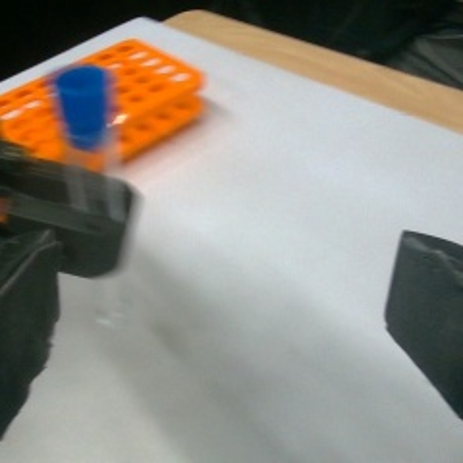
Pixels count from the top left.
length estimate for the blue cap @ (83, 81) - 22mm
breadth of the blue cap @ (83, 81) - 12mm
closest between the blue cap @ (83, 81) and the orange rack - the blue cap
